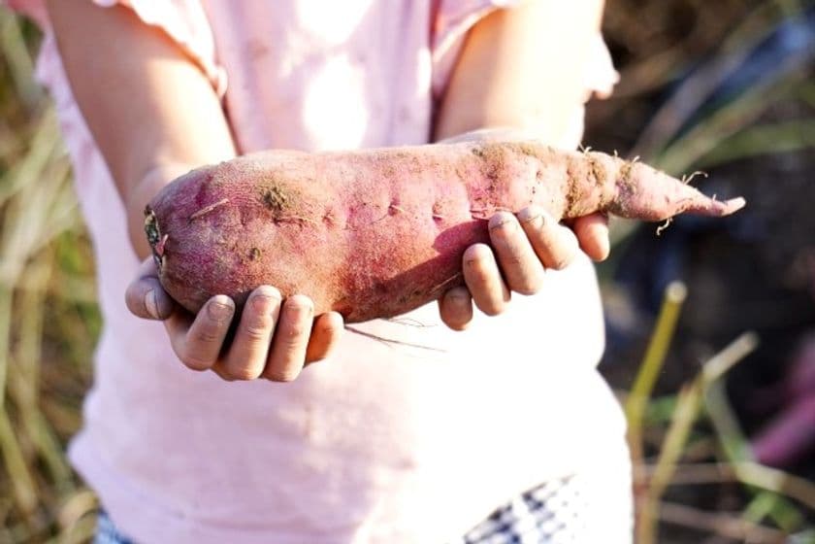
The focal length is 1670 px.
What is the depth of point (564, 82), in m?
0.697
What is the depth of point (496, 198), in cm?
64.4
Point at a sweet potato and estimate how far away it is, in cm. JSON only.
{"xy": [378, 220], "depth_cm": 63.4}
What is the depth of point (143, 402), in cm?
70.7
